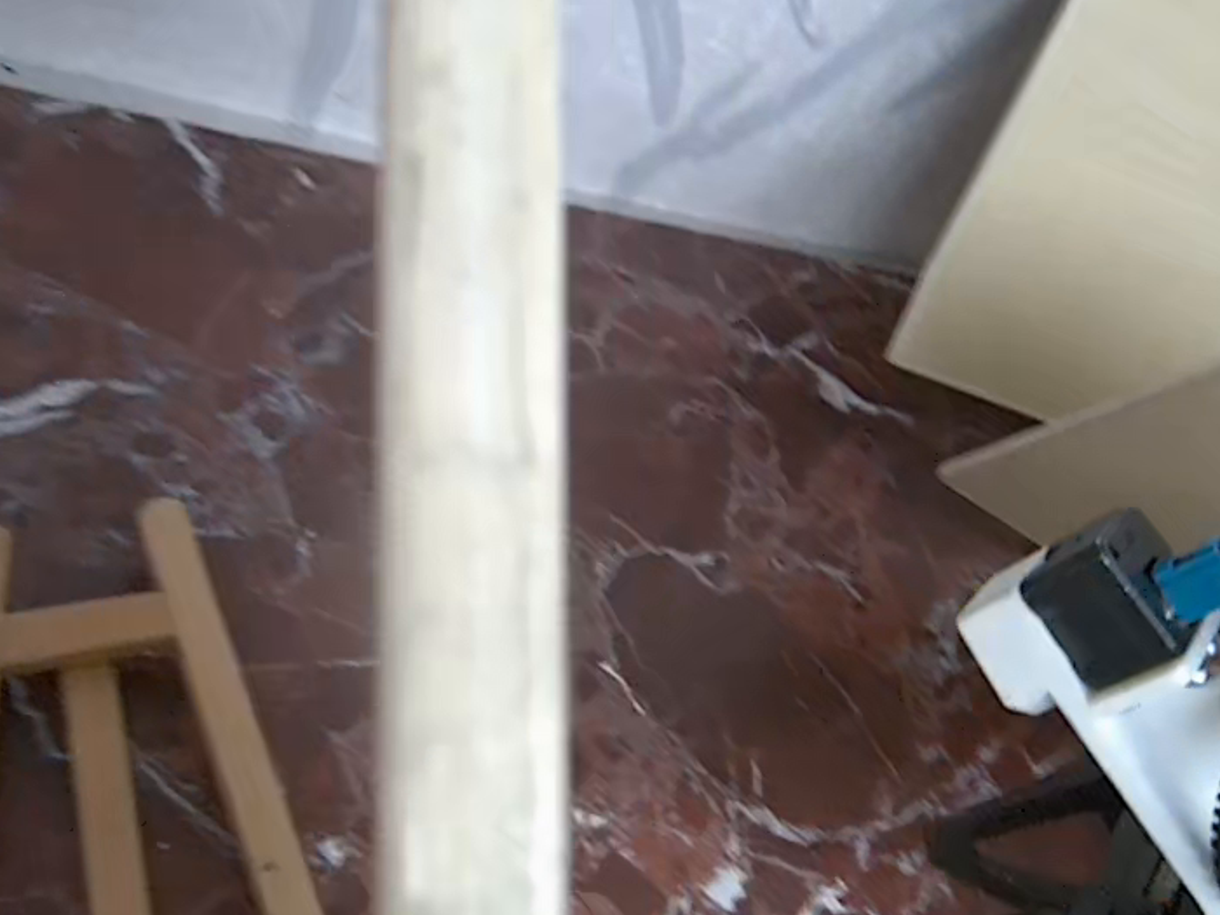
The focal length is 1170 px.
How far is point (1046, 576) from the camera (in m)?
0.294
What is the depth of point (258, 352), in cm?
57.3
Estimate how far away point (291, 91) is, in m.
0.660
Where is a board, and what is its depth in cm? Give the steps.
Pixel: (473, 103)
Edges: (377, 423), (565, 424)
Size in pixels = sqrt((565 - 377)^2 + (424 - 423)^2) = 188 px
Actual size: about 1.0 cm
Depth = focal length * actual size / size in pixels = 1170 * 1.0 / 188 = 6.2 cm
